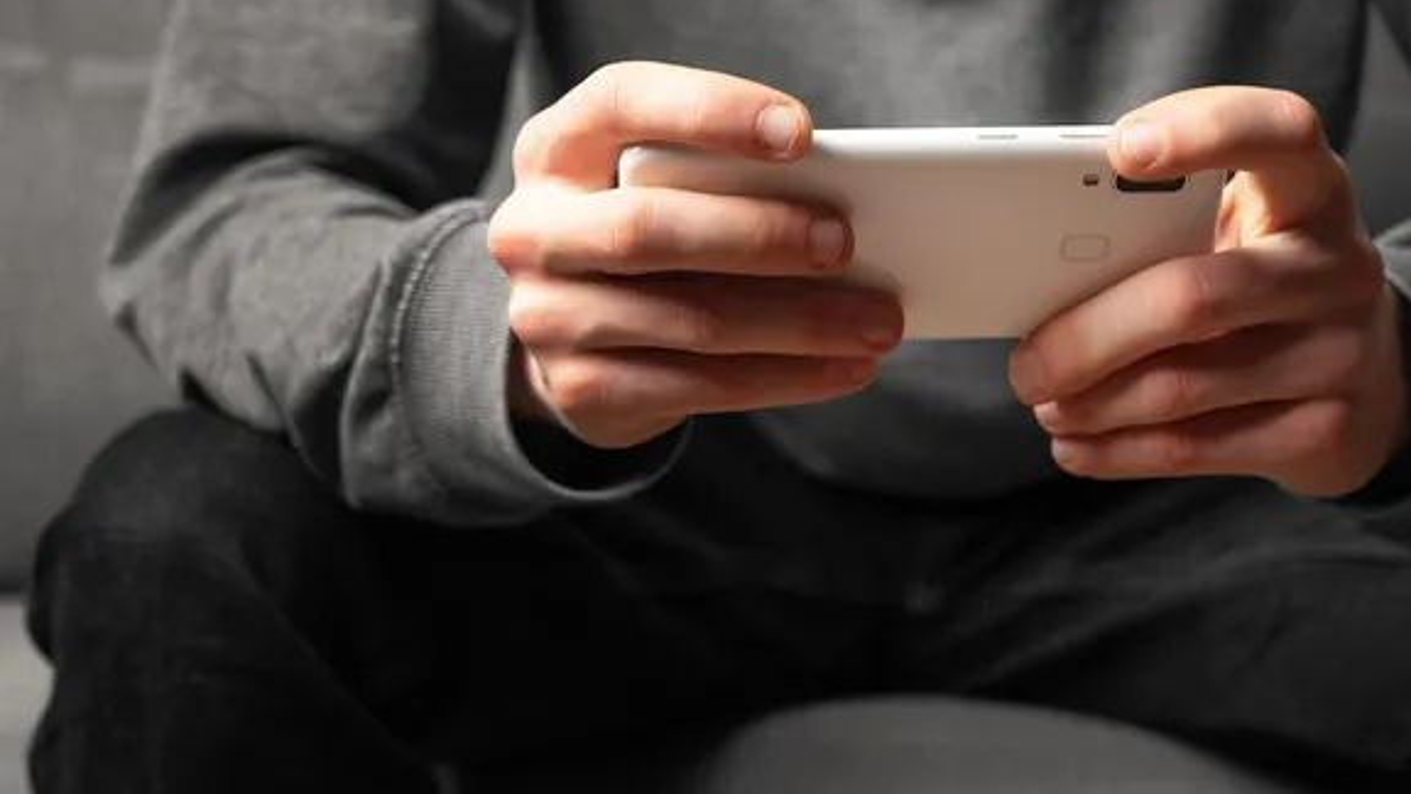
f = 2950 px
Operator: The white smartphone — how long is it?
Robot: 14.6 centimeters
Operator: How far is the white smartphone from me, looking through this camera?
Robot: 72.6 centimeters
